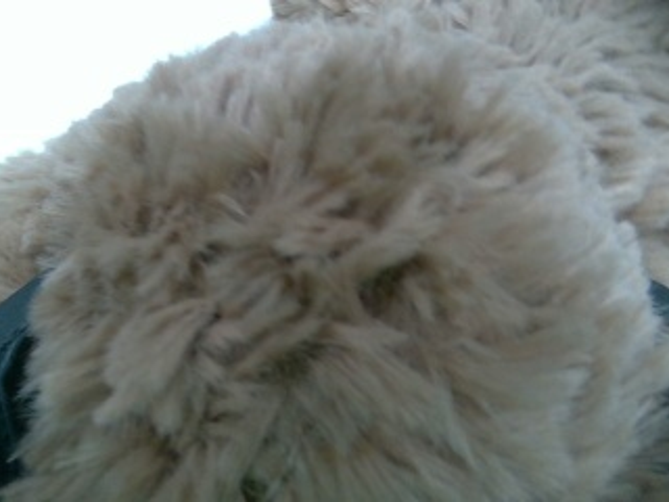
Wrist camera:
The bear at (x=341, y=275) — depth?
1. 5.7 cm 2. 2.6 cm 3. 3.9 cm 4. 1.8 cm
1. 5.7 cm

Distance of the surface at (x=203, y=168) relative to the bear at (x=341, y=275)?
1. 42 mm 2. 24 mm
2. 24 mm

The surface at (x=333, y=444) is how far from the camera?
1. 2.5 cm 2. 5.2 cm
2. 5.2 cm

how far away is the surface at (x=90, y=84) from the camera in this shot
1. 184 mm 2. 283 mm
1. 184 mm

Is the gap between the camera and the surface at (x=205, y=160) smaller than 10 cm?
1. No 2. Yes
2. Yes

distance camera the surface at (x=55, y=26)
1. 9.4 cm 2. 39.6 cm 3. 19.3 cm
3. 19.3 cm

